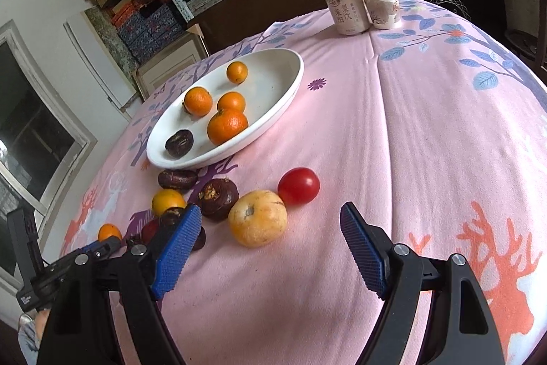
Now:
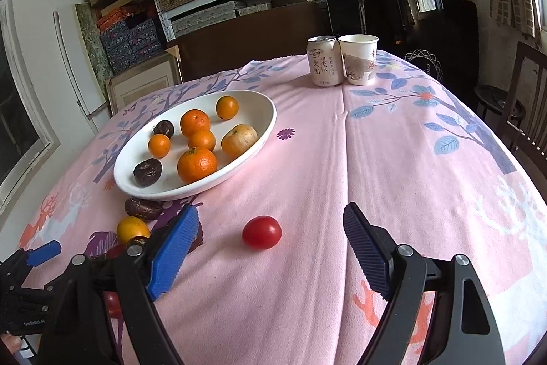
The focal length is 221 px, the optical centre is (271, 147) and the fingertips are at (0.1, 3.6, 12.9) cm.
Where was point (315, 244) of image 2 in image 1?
[357, 193]
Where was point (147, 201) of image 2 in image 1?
[180, 171]
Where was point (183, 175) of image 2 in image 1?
[213, 138]
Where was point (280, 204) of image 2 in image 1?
[318, 154]
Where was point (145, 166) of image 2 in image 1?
[176, 138]
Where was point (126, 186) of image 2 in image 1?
[161, 161]
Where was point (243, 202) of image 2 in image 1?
[279, 157]
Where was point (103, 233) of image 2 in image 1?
[142, 212]
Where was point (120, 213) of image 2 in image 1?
[156, 188]
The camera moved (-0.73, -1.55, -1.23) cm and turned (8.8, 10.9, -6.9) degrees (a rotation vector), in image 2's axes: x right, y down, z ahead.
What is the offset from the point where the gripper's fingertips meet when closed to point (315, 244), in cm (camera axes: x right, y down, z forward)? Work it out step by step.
Same point in image 1: (357, 193)
Lens distortion: too large to triangulate
Depth ≈ 16.2 cm
Right of the camera ≈ 3.5 cm
Down from the camera ≈ 7.7 cm
From the fingertips = (right, down, depth) - fingertips = (3.5, 7.7, 16.2) - (0.1, 3.6, 12.9) = (3.4, 4.1, 3.3) cm
Between the fingers? no
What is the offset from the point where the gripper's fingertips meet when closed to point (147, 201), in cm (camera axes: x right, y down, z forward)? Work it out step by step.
Same point in image 1: (180, 171)
Lens distortion: too large to triangulate
Depth ≈ 20.9 cm
Right of the camera ≈ -13.6 cm
Down from the camera ≈ 5.8 cm
From the fingertips = (right, down, depth) - fingertips = (-13.6, 5.8, 20.9) - (0.1, 3.6, 12.9) = (-13.7, 2.2, 8.0) cm
Between the fingers? no
